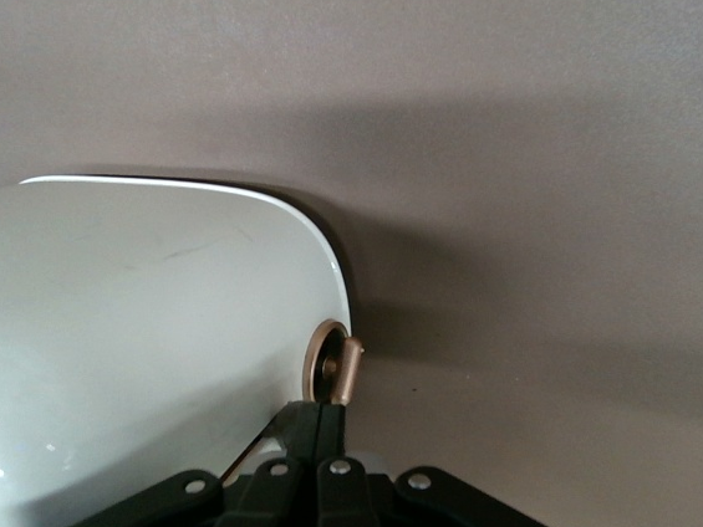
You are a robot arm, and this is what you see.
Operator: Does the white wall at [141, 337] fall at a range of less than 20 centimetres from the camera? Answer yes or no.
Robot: yes
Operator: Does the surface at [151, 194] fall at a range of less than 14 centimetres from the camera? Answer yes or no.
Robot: no
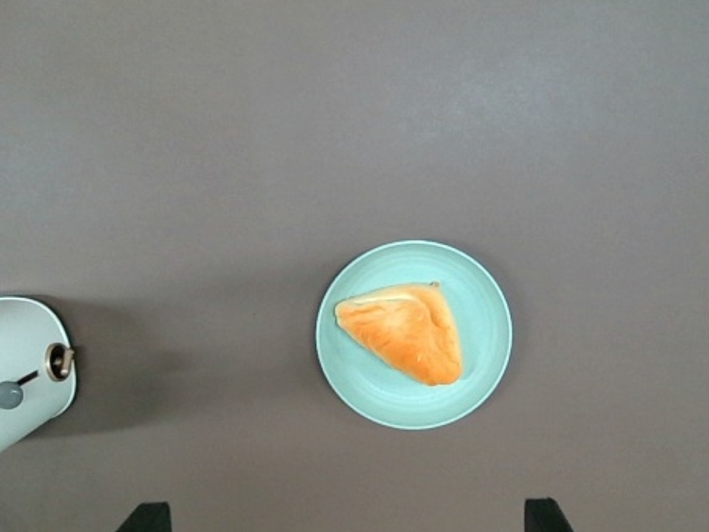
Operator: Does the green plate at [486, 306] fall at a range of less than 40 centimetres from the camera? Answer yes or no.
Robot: no
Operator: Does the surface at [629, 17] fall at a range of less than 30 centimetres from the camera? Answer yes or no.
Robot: no
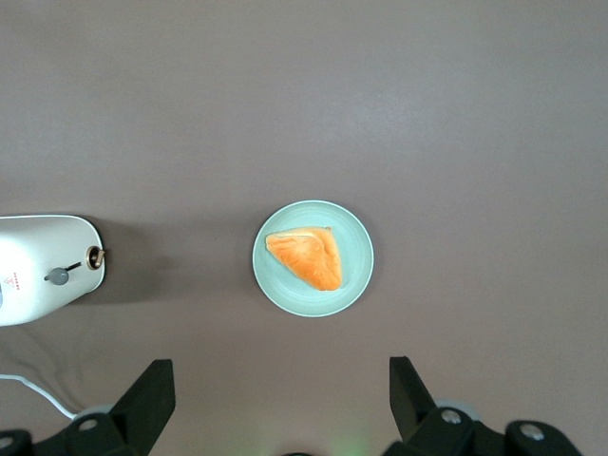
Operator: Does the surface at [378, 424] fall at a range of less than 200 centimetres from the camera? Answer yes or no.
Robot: yes
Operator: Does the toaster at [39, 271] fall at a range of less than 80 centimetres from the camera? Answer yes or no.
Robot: yes
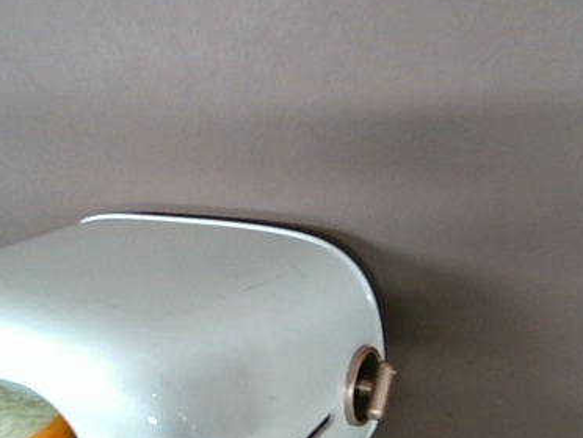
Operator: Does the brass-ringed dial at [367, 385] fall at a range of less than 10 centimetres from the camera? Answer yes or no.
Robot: no
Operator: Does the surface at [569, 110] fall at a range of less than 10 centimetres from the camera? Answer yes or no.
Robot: no
